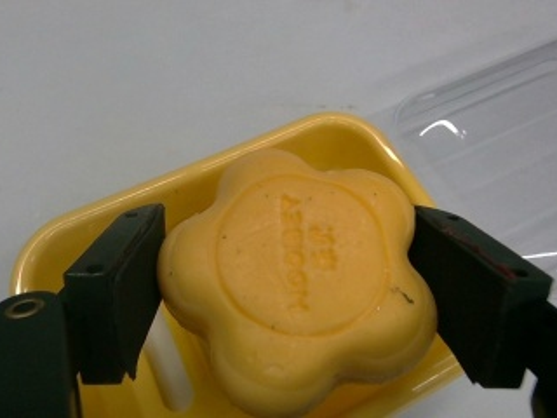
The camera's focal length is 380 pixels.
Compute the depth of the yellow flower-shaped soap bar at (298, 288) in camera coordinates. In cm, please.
about 7.1 cm
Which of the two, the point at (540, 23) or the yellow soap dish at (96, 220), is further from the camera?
the point at (540, 23)
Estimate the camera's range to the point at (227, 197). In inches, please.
about 3.2 in
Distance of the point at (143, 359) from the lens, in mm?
about 125 mm
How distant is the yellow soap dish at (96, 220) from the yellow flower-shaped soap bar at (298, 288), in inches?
about 3.0 in
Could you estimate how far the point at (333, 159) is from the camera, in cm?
about 14.6 cm
